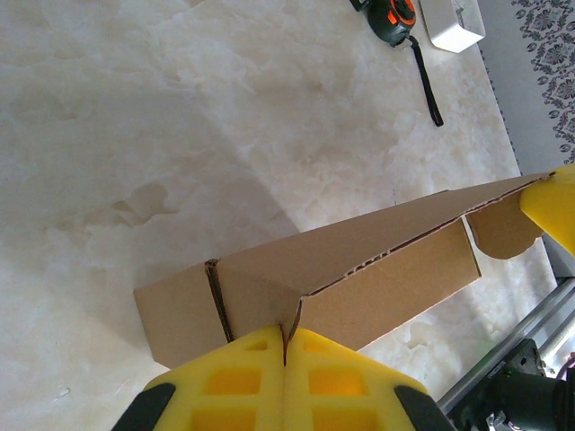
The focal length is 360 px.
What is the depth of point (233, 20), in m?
0.327
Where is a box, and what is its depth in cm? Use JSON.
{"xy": [368, 259], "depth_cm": 9.7}
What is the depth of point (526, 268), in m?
0.530
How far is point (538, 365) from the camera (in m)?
0.483
